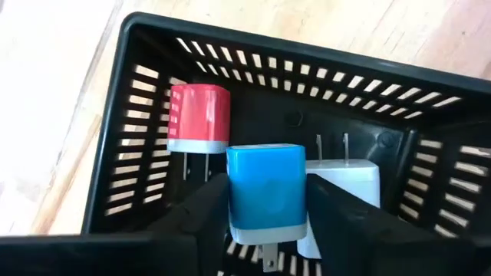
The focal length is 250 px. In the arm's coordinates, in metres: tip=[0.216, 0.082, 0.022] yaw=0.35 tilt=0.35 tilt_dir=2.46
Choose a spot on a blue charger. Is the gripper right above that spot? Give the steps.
Blue charger: at (264, 191)
Going straight down, the gripper lands at: (270, 183)
Offset right in the image ≈ -0.001 m
Offset up in the image ≈ 0.000 m
Image right, in the arm's axes = (cos(yaw), sin(yaw)) = (cos(0.35), sin(0.35)) = (0.939, 0.343)
Image up, in the arm's axes = (-sin(yaw), cos(yaw)) = (-0.343, 0.939)
Move = offset right · image right + offset up · image up = -0.001 · (0.939, 0.343) + 0.000 · (-0.343, 0.939) = (-0.001, 0.000) m
Target = tip + move = (0.216, 0.082) + (-0.001, 0.000) = (0.215, 0.082) m
Length of the move = √((-0.001)² + 0.000²) = 0.001 m
Lined up (within 0.02 m)? 0.001 < 0.02, so yes
